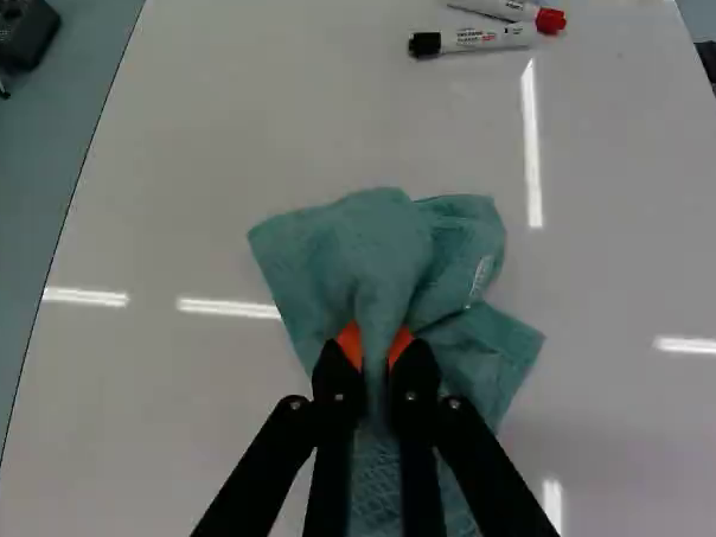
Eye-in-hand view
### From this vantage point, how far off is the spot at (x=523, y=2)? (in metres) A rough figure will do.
The distance between the lens and the spot at (x=523, y=2) is 0.28 m.

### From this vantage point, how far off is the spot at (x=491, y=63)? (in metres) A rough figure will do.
The distance between the lens and the spot at (x=491, y=63) is 0.27 m.

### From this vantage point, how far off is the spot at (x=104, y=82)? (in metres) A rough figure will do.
The distance between the lens and the spot at (x=104, y=82) is 1.22 m.

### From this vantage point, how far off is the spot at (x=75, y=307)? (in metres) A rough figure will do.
The distance between the lens and the spot at (x=75, y=307) is 0.23 m.

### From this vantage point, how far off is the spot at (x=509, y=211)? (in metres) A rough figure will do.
The distance between the lens and the spot at (x=509, y=211) is 0.23 m.

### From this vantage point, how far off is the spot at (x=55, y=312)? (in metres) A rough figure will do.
The distance between the lens and the spot at (x=55, y=312) is 0.23 m.

